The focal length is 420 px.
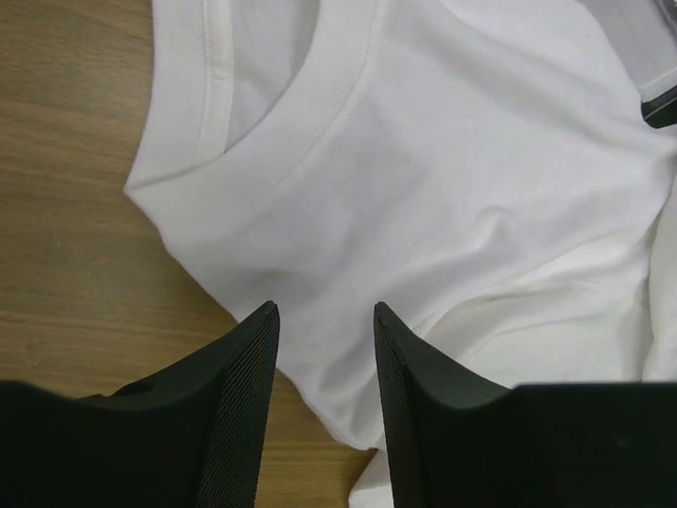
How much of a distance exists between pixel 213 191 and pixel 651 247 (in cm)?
23.3

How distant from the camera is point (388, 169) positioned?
0.593ft

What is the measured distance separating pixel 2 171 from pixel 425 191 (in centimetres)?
16.5

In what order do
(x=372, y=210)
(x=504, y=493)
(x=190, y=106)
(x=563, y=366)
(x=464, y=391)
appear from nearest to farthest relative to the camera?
(x=504, y=493) < (x=464, y=391) < (x=190, y=106) < (x=372, y=210) < (x=563, y=366)

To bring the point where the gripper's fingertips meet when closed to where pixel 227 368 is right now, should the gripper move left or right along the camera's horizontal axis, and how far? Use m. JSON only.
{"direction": "left", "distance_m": 0.017}

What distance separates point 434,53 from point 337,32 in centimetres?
4.2

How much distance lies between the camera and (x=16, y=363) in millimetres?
165

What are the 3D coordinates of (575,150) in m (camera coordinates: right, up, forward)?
(0.115, 0.053, 0.201)

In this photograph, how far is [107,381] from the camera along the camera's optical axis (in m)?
0.176

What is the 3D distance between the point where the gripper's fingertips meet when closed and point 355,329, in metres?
0.051

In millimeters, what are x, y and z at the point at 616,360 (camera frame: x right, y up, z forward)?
(163, -60, 243)

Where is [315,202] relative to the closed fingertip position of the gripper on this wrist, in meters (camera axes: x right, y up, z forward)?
(-0.005, 0.043, 0.028)

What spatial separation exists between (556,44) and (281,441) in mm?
226

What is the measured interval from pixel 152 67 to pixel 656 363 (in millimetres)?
309

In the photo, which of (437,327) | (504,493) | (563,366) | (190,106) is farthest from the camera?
(563,366)

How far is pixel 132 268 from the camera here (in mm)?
167

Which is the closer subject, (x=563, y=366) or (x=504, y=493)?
(x=504, y=493)

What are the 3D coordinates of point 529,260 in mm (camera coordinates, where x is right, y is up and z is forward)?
(95, -1, 208)

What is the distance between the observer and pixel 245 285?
180 mm

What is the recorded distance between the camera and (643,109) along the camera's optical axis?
20.5 centimetres

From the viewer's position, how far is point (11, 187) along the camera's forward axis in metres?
0.150

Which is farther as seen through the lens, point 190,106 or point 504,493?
point 190,106

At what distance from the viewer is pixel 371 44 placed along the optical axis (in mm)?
167

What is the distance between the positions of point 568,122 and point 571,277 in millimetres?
81

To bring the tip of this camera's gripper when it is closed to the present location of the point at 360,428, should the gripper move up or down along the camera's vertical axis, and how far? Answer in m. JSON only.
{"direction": "down", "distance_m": 0.059}

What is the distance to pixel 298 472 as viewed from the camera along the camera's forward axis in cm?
21.0

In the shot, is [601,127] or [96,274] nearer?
[96,274]
